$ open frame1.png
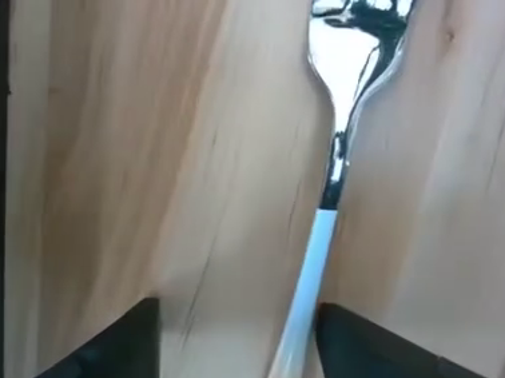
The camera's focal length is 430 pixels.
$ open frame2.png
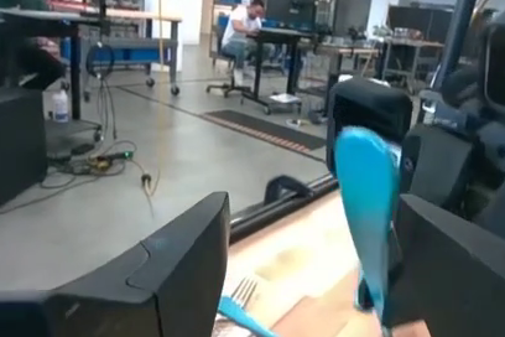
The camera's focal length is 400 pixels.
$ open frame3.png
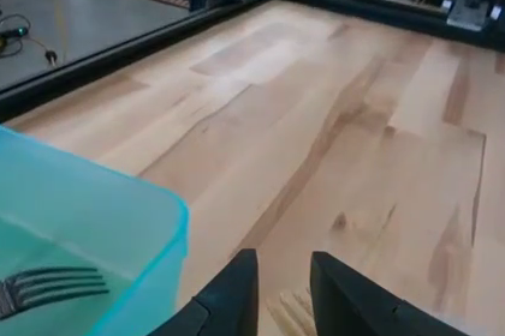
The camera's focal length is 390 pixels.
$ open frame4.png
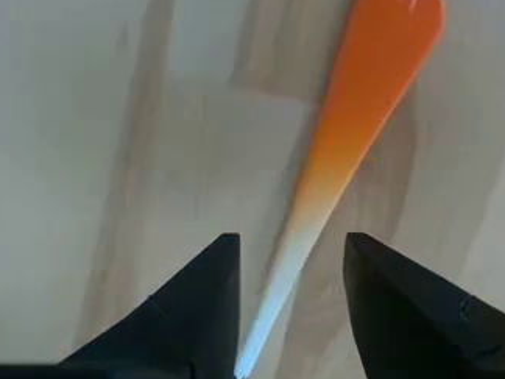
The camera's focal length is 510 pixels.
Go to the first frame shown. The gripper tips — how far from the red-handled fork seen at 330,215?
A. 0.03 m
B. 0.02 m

A

